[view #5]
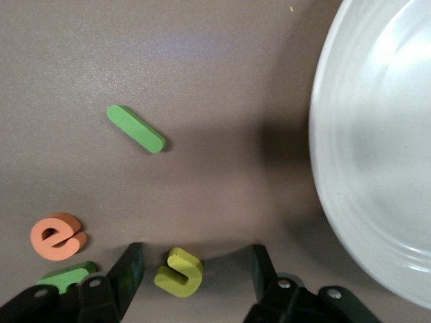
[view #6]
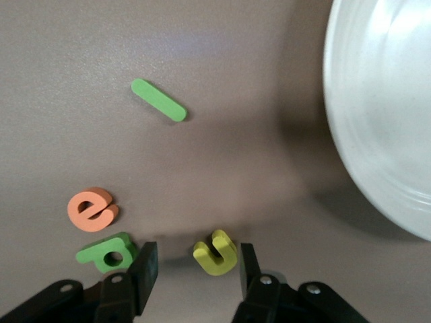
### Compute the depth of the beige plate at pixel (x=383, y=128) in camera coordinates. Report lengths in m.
Somewhere near 0.144 m.

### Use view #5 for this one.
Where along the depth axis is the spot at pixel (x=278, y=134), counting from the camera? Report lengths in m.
It's 0.136 m away.

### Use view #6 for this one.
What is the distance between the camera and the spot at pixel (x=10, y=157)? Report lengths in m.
Approximately 0.151 m.

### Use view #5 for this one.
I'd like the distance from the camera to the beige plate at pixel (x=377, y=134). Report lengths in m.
0.132 m from the camera.

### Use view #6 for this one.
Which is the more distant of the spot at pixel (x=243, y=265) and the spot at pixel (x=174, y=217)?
The spot at pixel (x=174, y=217) is the more distant one.

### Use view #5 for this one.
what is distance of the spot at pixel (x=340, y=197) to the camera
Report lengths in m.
It's 0.128 m away.

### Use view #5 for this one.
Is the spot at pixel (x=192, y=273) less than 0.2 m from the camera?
Yes

